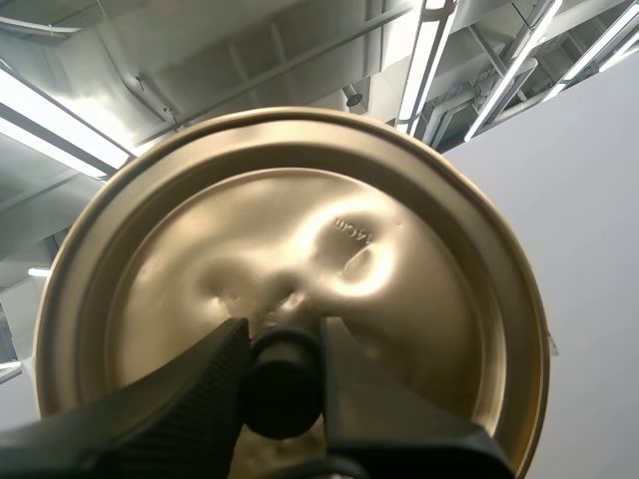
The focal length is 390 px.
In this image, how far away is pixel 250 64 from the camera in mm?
1999

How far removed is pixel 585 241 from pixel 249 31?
177.8 cm

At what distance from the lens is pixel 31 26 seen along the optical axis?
151.7 cm

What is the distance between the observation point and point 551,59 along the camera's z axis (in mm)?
3461

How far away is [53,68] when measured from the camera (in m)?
1.671

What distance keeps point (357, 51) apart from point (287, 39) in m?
0.427

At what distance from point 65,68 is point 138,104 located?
34.5 cm

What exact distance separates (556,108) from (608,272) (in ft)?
0.871

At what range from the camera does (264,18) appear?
1785 mm

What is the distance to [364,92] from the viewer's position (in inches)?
112.84

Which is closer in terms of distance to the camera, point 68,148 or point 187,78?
point 68,148

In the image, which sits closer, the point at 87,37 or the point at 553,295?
the point at 553,295

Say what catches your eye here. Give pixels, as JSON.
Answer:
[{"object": "lid", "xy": [300, 248]}]

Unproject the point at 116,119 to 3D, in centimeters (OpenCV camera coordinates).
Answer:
(-109.6, -61.7, 200.5)

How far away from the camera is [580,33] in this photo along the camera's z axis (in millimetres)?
3098

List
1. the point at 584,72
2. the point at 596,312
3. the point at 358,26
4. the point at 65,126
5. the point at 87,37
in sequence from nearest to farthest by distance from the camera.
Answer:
1. the point at 596,312
2. the point at 65,126
3. the point at 87,37
4. the point at 358,26
5. the point at 584,72

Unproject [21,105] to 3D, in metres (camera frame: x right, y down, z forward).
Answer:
(-0.743, -0.322, 0.936)

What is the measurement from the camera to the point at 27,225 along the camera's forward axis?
7.993ft
